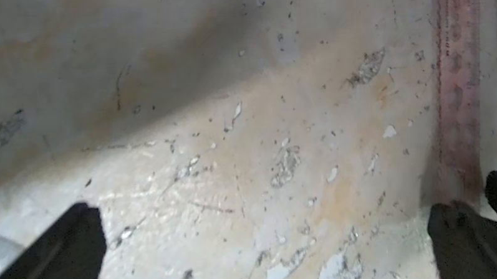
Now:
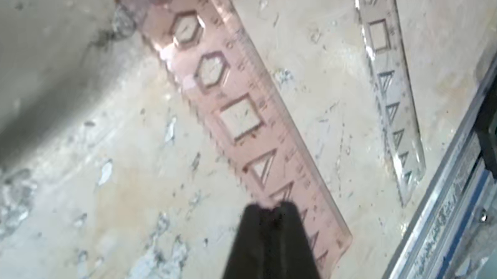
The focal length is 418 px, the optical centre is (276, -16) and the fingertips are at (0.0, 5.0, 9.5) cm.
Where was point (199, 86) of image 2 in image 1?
[395, 137]
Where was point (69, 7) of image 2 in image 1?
[342, 51]
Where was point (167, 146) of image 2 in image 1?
[368, 175]
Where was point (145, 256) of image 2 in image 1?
[337, 257]
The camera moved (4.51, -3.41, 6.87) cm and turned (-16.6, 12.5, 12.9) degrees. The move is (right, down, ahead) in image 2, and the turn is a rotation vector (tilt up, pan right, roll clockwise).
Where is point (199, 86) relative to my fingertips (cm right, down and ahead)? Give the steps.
In image 1: (395, 137)
Lens distortion: small
With the camera's turn undone = (395, 137) rotated by (16.6, -12.5, -12.9) degrees = (312, -11)
Shift in x = 312 - 199 = 113 px
Pixels from centre = 312 - 276 = 36 px
Depth = (focal length * move right - pixels from centre * move ahead) / shift = (418 * 4.51 - 36 * 6.87) / 113 = (1885.18 - 247.32) / 113 = 1637.86 / 113 = 14.5 cm
Right of the camera ≈ -2.7 cm
Down from the camera ≈ 3.3 cm
From the fingertips = (right, down, depth) - fingertips = (-2.7, 3.3, 14.5) - (0.0, 5.0, 9.5) = (-2.7, -1.7, 5.0) cm
Would the fingertips close on that exact spot? no
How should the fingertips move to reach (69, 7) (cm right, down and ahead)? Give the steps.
In image 1: (342, 51)
Lens distortion: small
With the camera's turn undone = (342, 51) rotated by (16.6, -12.5, -12.9) degrees = (250, -77)
Shift in x = 250 - 69 = 181 px
Pixels from centre = 250 - 276 = -26 px
Depth = (focal length * move right - pixels from centre * move ahead) / shift = (418 * 4.51 - (-26) * 6.87) / 181 = (1885.18 - (-178.62)) / 181 = 2063.8 / 181 = 11.4 cm
Right of the camera = (x - centre x) * depth / focal length = (69 - 276) * 11.4 / 418 = -5.6 cm
Down from the camera = (y - centre y) * depth / focal length = (7 - (-16)) * 11.4 / 418 = 0.6 cm
From the fingertips = (right, down, depth) - fingertips = (-5.6, 0.6, 11.4) - (0.0, 5.0, 9.5) = (-5.6, -4.4, 1.9) cm
Would the fingertips close on that exact spot? no
